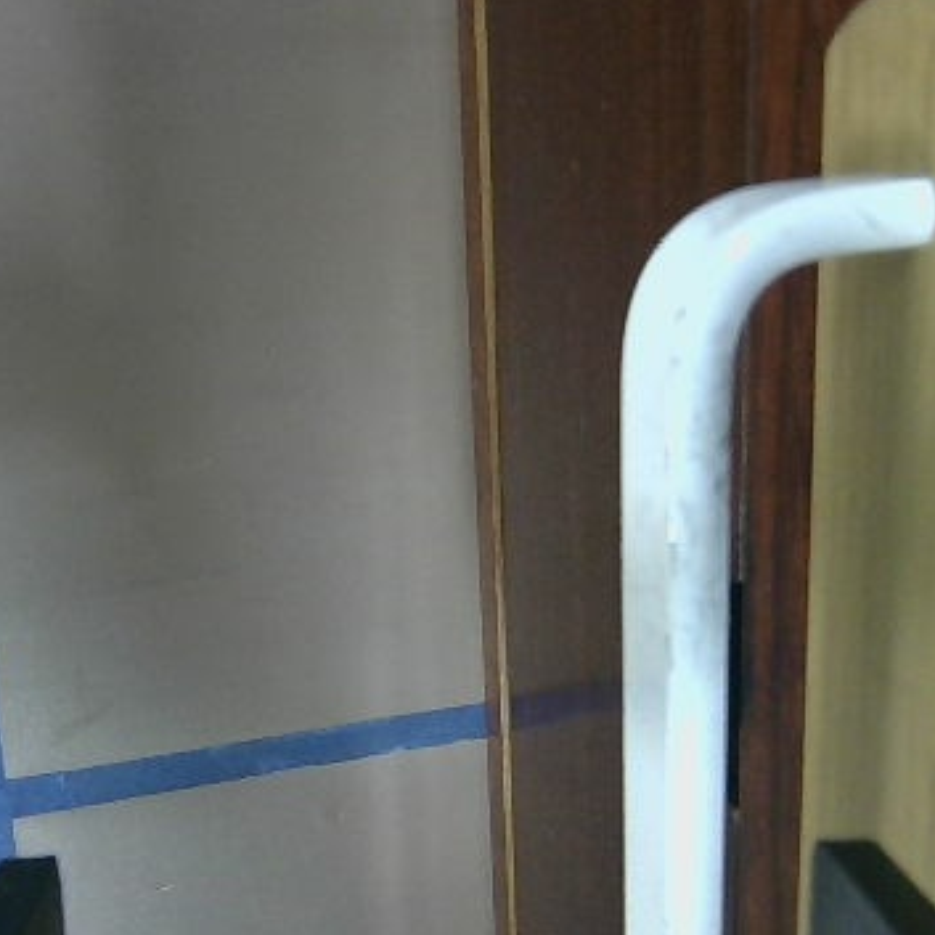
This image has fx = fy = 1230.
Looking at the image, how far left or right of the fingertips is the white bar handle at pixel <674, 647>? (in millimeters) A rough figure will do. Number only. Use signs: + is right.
26
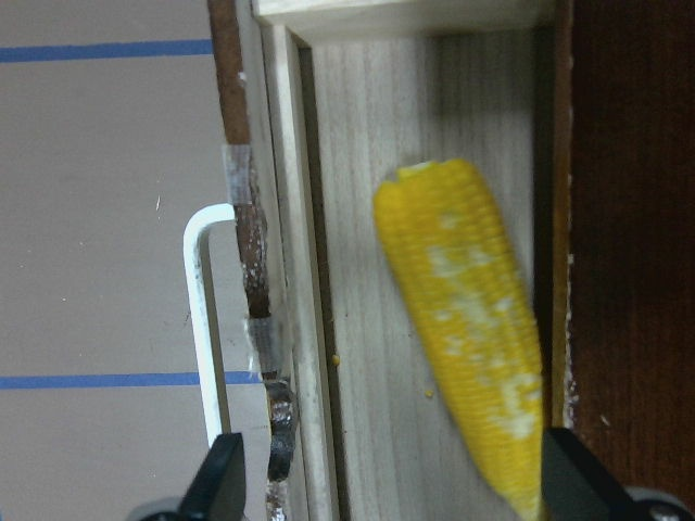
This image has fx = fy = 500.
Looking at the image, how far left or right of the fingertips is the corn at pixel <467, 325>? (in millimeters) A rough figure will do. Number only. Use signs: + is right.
35
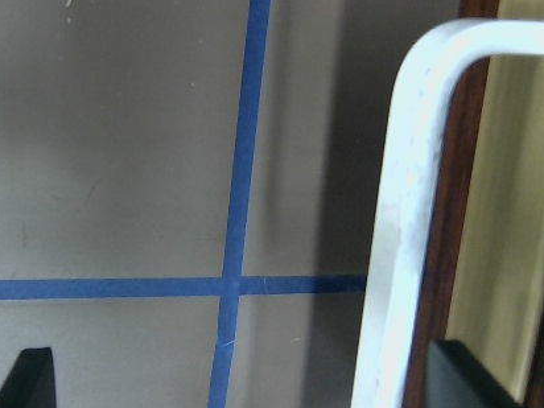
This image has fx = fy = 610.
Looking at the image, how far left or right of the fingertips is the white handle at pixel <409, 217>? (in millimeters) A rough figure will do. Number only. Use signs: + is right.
39
